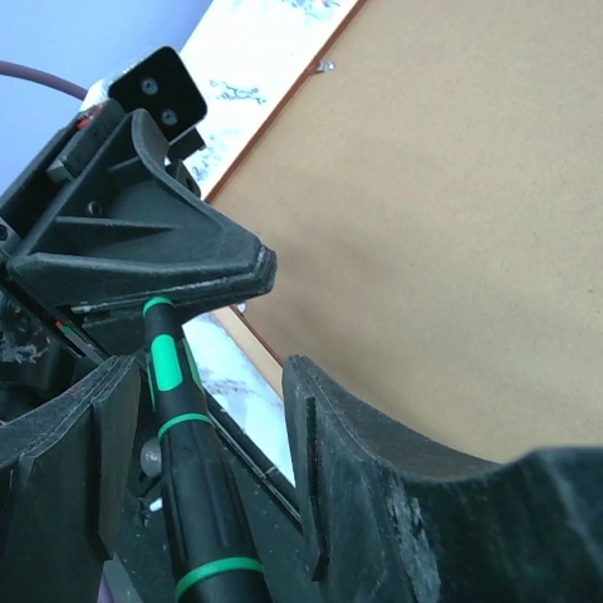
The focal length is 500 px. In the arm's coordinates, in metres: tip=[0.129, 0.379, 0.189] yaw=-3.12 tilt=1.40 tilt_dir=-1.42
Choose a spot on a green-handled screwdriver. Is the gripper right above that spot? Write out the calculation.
Green-handled screwdriver: pixel (217, 568)
Spot straight below the gripper: (210, 369)
Error right in the picture ≈ 0.030 m
Error up in the picture ≈ -0.053 m
Picture right, in the arm's axes = (cos(yaw), sin(yaw)) = (cos(-3.12), sin(-3.12)) = (-1.000, -0.022)
Picture up, in the arm's axes = (-sin(yaw), cos(yaw)) = (0.022, -1.000)
Move = error right × picture right + error up × picture up = 0.030 × (-1.000, -0.022) + (-0.053) × (0.022, -1.000) = (-0.031, 0.052) m
Target = tip + move = (0.129, 0.379) + (-0.031, 0.052) = (0.098, 0.431) m
Distance to move = √((-0.031)² + 0.052²) = 0.061 m
Lined up (within 0.02 m)? 0.061 ≥ 0.02, so no
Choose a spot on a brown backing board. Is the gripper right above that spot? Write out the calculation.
Brown backing board: pixel (435, 191)
Spot straight below the gripper: (210, 369)
Error right in the picture ≈ 0.047 m
Error up in the picture ≈ 0.155 m
Picture right, in the arm's axes = (cos(yaw), sin(yaw)) = (cos(-3.12), sin(-3.12)) = (-1.000, -0.022)
Picture up, in the arm's axes = (-sin(yaw), cos(yaw)) = (0.022, -1.000)
Move = error right × picture right + error up × picture up = 0.047 × (-1.000, -0.022) + 0.155 × (0.022, -1.000) = (-0.044, -0.156) m
Target = tip + move = (0.129, 0.379) + (-0.044, -0.156) = (0.085, 0.223) m
Distance to move = √((-0.044)² + (-0.156)²) = 0.162 m
Lined up (within 0.02 m)? 0.162 ≥ 0.02, so no
